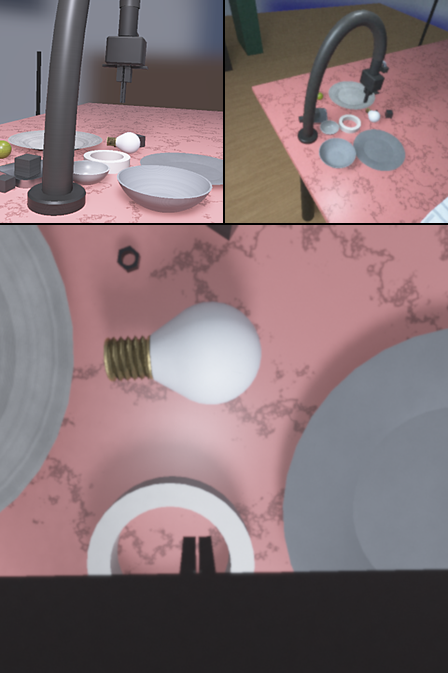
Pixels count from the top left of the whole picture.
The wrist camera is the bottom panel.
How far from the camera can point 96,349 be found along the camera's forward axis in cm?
27.6

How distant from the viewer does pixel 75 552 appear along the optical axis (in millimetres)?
292

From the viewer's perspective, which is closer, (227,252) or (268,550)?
(227,252)

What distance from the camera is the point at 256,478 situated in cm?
29.2

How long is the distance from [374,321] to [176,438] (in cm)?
14.6

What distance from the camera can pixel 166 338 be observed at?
23.3cm

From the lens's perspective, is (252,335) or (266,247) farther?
(266,247)

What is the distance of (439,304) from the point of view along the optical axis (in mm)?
284

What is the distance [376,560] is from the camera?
0.981ft

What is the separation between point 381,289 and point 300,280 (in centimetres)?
5.1

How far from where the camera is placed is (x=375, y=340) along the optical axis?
0.28 meters

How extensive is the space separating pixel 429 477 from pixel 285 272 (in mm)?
162

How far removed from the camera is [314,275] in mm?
278

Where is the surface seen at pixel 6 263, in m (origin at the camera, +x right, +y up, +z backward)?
(-0.130, 0.111, -0.255)

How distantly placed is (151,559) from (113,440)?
8.5 centimetres

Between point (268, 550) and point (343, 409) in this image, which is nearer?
point (343, 409)

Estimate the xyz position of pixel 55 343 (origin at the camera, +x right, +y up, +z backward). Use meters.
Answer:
(-0.102, 0.064, -0.258)
